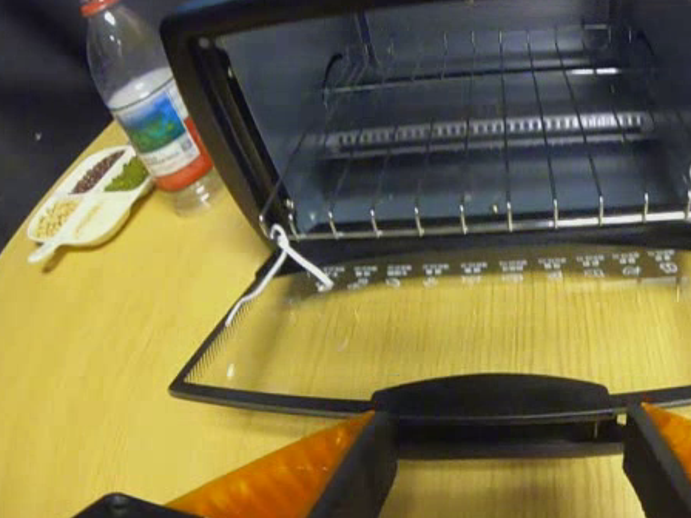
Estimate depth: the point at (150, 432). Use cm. 28.4 centimetres
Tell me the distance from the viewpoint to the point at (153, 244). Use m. 0.421 metres
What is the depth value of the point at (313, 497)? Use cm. 10.7 centimetres
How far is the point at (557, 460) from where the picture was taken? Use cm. 20.1 centimetres
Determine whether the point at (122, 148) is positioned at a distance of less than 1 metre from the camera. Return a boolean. true
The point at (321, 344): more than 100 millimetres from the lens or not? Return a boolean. true
